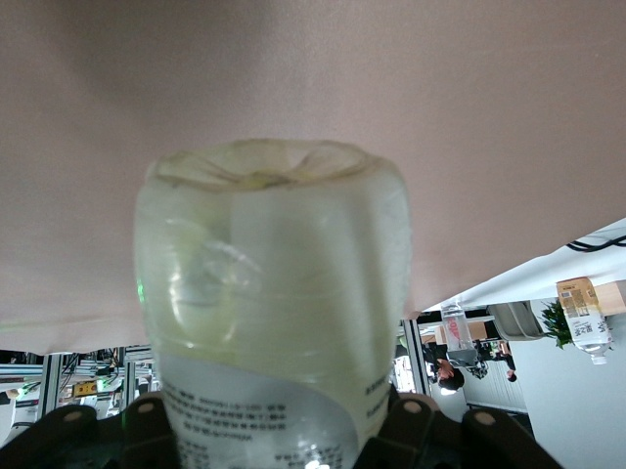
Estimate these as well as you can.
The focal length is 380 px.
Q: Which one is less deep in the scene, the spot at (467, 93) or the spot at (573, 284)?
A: spot at (467, 93)
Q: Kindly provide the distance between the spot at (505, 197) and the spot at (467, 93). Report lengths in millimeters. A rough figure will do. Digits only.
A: 194
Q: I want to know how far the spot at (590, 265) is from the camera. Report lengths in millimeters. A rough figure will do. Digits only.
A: 860
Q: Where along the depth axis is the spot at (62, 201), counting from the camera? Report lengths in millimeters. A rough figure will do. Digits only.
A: 284
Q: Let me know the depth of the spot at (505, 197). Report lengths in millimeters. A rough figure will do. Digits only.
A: 377
